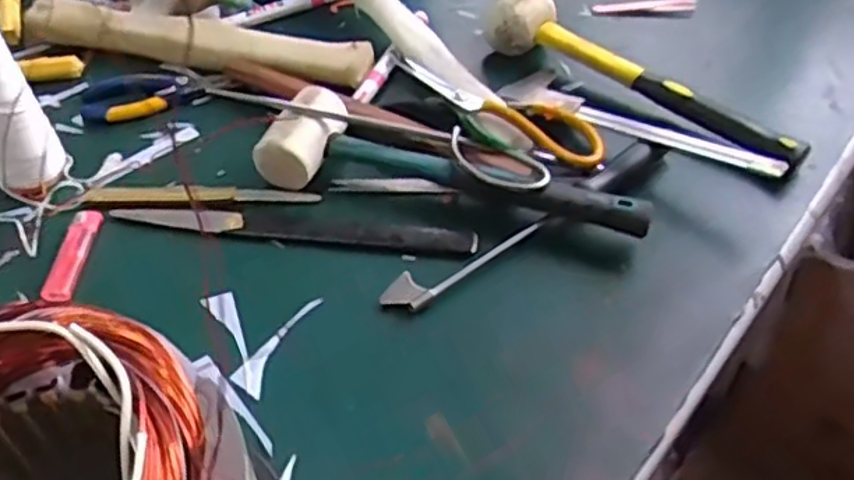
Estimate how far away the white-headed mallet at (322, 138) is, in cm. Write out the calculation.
Edge pixels: (253, 150), (652, 205)
Actual size ≈ 29.3 cm
Size in pixels = √((652 − 253)² + (205 − 150)²) = 403 px
Focal length ≈ 790 px
Distance from the camera = focal length × actual size ÷ size in pixels = 790 × 29.3 ÷ 403 = 57.4 cm
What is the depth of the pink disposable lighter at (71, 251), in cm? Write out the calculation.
Edge pixels: (90, 210), (52, 302)
Actual size ≈ 7.1 cm
Size in pixels = √((90 − 52)² + (302 − 210)²) = 100 px
Distance from the camera = focal length × actual size ÷ size in pixels = 790 × 7.1 ÷ 100 = 56.1 cm
